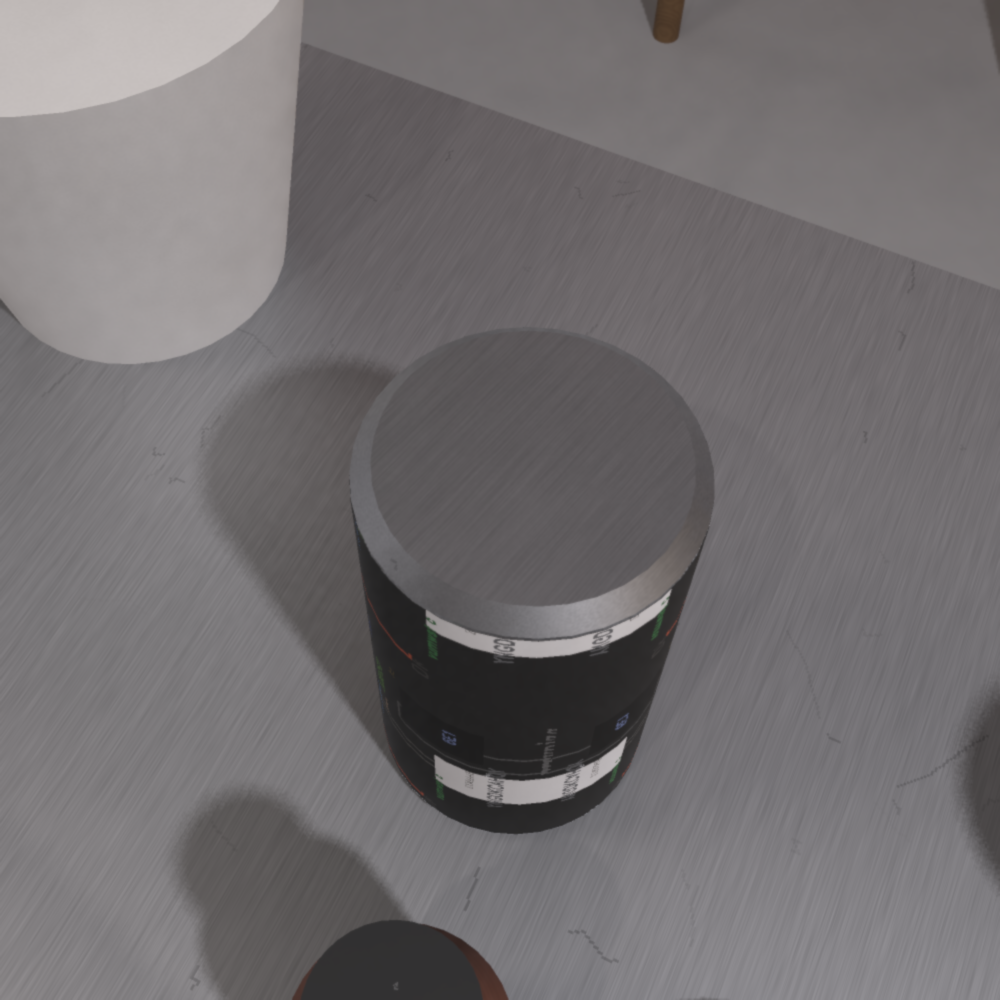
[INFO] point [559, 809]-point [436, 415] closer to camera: point [436, 415]
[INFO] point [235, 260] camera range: 36.9 cm
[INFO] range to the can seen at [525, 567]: 22.2 cm
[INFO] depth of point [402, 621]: 23.6 cm
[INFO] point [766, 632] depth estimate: 35.2 cm
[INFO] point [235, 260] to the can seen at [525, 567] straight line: 18.4 cm
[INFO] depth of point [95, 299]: 35.6 cm
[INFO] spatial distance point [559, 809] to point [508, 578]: 10.4 cm
